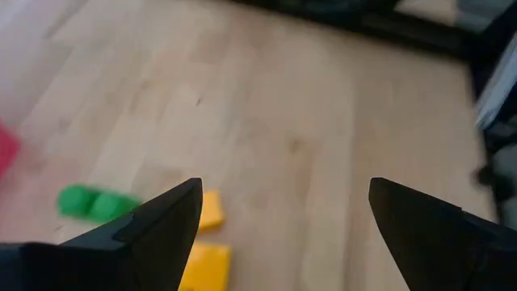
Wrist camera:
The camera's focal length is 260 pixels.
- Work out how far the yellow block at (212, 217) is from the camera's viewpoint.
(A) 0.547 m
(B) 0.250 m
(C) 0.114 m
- B
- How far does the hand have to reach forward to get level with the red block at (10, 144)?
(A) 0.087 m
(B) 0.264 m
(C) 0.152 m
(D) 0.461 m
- C
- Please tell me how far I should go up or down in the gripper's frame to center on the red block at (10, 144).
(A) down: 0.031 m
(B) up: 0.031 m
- A
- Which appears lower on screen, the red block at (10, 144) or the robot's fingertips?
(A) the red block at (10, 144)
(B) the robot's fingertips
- B
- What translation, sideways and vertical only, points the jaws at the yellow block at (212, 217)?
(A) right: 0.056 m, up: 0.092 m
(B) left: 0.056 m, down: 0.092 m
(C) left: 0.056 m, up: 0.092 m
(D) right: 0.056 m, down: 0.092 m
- B
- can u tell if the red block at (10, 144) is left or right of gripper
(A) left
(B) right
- A
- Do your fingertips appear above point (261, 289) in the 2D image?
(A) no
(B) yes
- B
